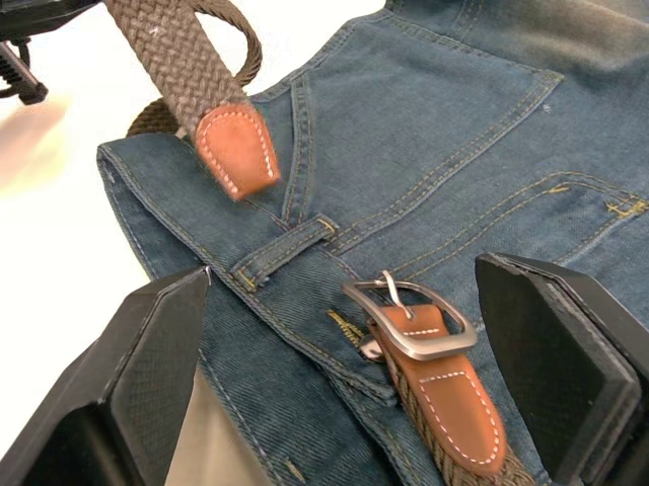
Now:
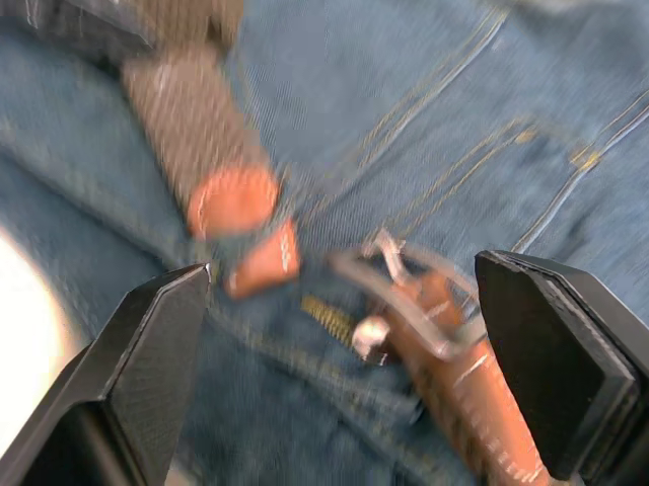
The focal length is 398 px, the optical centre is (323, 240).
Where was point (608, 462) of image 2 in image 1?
on the gripper
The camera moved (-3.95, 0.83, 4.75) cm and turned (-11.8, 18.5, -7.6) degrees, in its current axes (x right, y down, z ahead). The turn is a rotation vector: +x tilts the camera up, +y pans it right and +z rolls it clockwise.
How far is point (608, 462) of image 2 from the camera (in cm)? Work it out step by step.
In image 1: it moves with the camera, so can't triangulate
Estimated depth ≈ 6.2 cm
